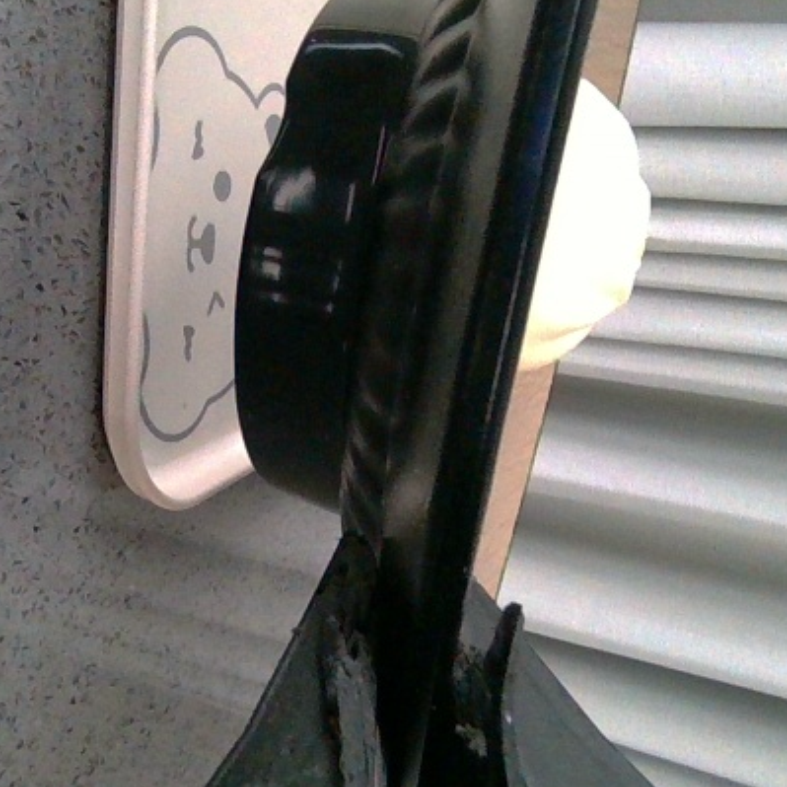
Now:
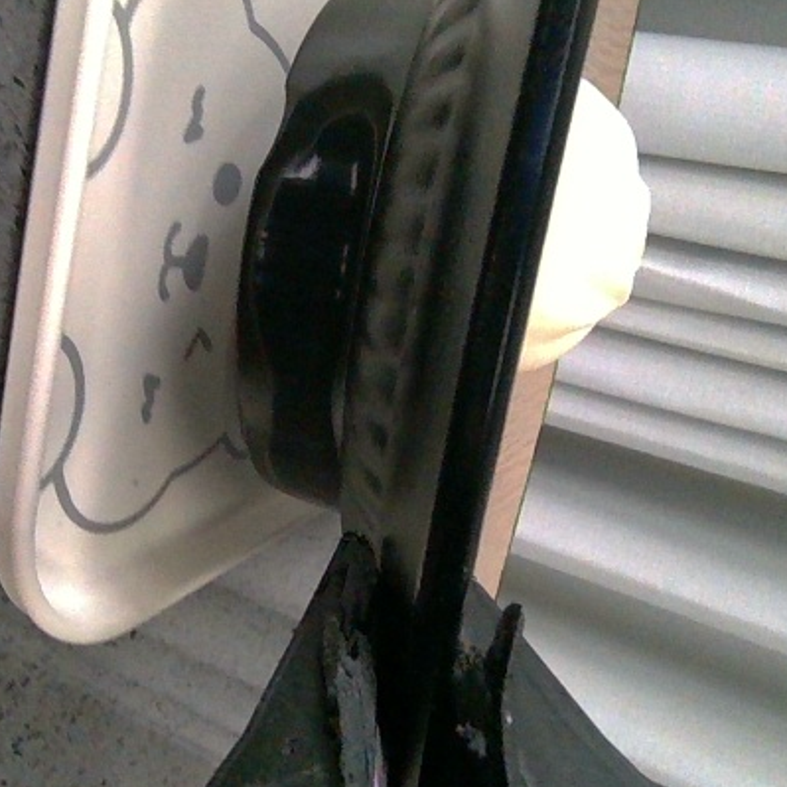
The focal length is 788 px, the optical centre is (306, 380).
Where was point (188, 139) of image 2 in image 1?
[194, 156]
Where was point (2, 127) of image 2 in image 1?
[89, 163]
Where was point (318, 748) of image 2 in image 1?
on the gripper
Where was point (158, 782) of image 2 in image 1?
[219, 657]
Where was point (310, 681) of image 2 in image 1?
on the gripper
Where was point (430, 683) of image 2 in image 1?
on the gripper
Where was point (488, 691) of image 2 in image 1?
on the gripper
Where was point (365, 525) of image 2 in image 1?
on the gripper
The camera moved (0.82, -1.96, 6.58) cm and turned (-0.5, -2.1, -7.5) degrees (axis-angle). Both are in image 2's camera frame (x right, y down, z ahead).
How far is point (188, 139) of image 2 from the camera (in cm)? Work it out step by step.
Same point in image 1: (194, 156)
Lens distortion: small
With the camera's turn undone = (194, 156) rotated by (0.5, 2.1, 7.5) degrees = (254, 139)
Parallax in x = 254 − 188 = 66 px
Pixels from centre = 254 − 306 = -52 px
Depth = (focal length × move right − pixels from centre × move ahead) / parallax = (788 × 0.82 − (-52) × 6.58) / 66 = (646.16 − (-342.16)) / 66 = 988.32 / 66 = 15.0 cm
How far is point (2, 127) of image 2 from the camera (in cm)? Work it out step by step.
Same point in image 1: (89, 163)
Lens distortion: small
With the camera's turn undone = (89, 163) rotated by (0.5, 2.1, 7.5) degrees = (149, 133)
Parallax in x = 149 − 2 = 147 px
Pixels from centre = 149 − 306 = -157 px
Depth = (focal length × move right − pixels from centre × move ahead) / parallax = (788 × 0.82 − (-157) × 6.58) / 147 = (646.16 − (-1033.06)) / 147 = 1679.22 / 147 = 11.4 cm
